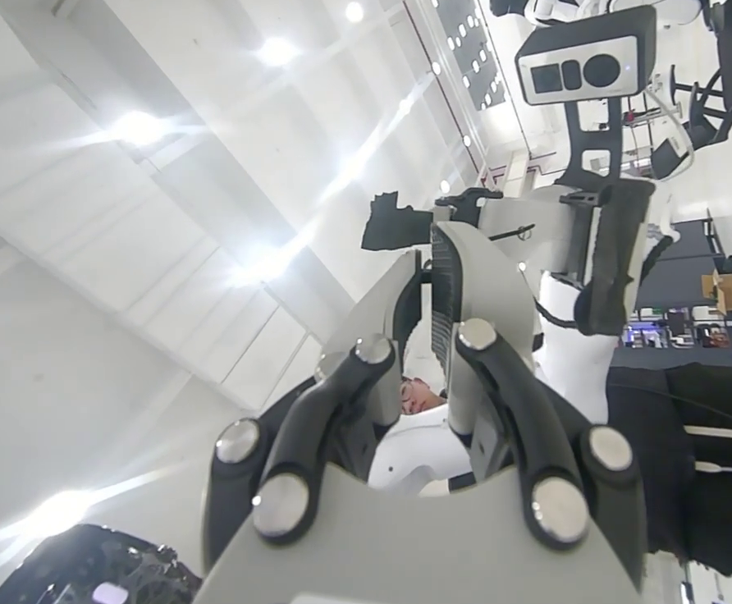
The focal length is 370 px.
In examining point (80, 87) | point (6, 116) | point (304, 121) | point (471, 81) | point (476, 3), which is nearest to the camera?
point (6, 116)

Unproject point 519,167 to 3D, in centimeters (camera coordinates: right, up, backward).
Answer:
(295.7, 260.5, -635.4)

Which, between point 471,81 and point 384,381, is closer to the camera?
point 384,381

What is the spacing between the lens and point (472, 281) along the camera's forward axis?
0.10 meters

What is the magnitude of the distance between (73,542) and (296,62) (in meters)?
4.36

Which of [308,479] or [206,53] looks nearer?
[308,479]

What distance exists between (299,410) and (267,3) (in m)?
4.75

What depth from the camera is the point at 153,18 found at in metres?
2.94

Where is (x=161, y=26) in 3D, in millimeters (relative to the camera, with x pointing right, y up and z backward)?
(-1651, 2271, -2984)

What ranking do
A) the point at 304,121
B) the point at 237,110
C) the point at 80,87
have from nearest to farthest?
the point at 80,87, the point at 237,110, the point at 304,121

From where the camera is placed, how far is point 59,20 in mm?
2763

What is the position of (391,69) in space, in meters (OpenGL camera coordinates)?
(0.359, 3.329, -4.764)

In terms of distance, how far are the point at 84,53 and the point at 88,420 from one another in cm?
266.8

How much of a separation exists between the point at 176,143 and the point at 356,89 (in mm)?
2314

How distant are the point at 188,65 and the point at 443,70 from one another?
4109 millimetres

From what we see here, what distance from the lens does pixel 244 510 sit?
0.07 metres

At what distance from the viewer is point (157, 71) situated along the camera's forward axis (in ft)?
9.88

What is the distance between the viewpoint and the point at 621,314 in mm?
206

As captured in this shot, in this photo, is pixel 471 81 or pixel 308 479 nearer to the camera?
pixel 308 479

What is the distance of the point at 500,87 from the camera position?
5744mm

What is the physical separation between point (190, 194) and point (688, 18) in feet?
12.48

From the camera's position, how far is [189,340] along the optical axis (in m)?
3.18

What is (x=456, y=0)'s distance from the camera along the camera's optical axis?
509.5cm
